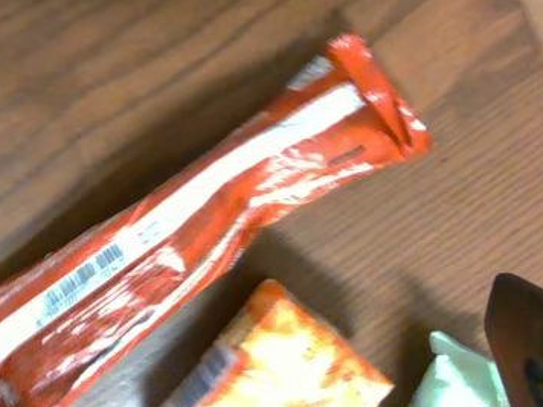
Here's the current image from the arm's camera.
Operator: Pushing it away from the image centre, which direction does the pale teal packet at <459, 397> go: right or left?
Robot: right
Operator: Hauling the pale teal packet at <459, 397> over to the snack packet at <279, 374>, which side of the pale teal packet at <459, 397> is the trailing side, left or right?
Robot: right
